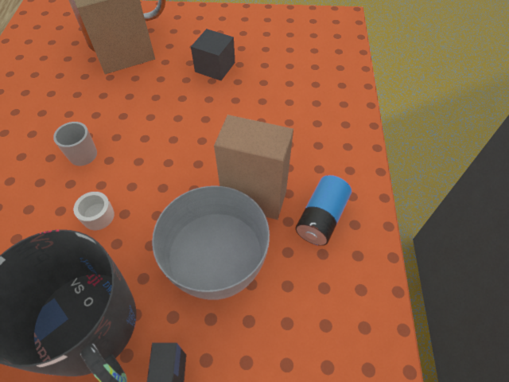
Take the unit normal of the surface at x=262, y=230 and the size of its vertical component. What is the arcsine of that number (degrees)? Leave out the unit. 9
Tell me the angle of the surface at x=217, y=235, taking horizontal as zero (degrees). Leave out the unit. 0
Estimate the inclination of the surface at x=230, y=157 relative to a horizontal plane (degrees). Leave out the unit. 90
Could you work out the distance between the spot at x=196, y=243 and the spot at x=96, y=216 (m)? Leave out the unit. 0.097
